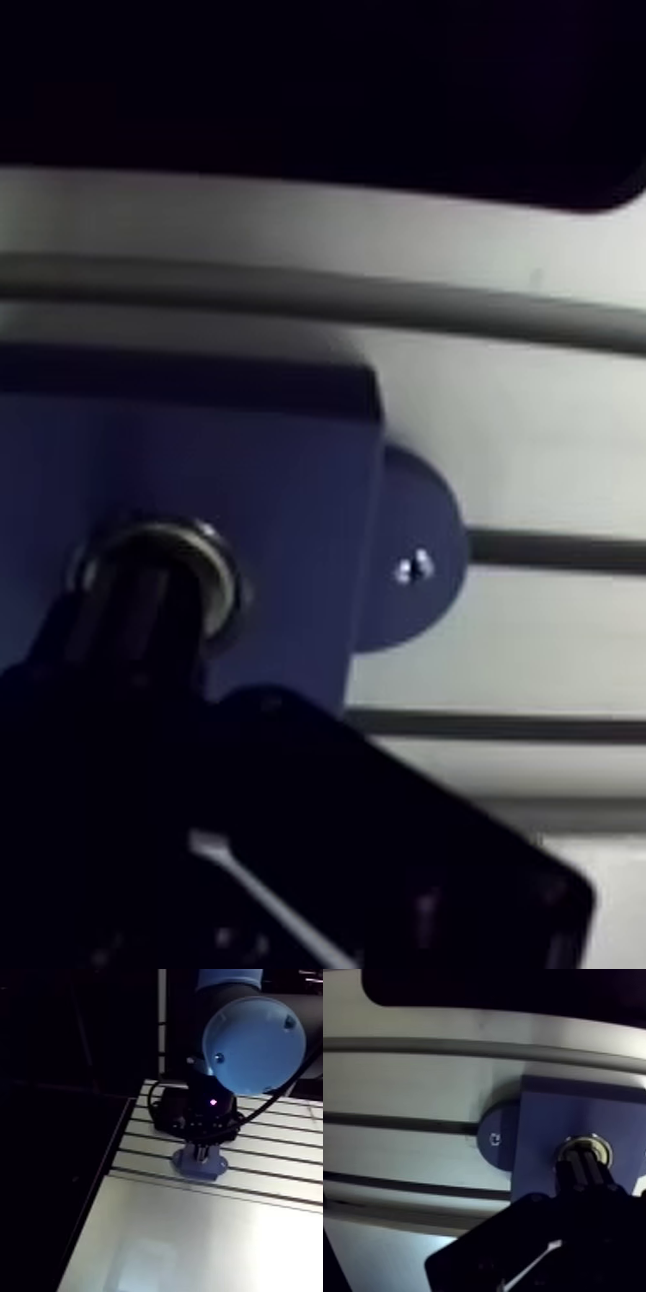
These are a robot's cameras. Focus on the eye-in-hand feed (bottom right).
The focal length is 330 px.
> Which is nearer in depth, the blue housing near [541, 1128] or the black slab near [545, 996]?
black slab
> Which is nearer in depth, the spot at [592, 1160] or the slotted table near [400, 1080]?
spot at [592, 1160]
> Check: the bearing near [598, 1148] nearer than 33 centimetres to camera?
Yes
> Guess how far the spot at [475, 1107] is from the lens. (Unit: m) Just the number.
0.194
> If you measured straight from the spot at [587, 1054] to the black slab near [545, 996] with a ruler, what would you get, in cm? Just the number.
4.8
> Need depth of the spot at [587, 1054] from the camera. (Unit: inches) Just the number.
6.9
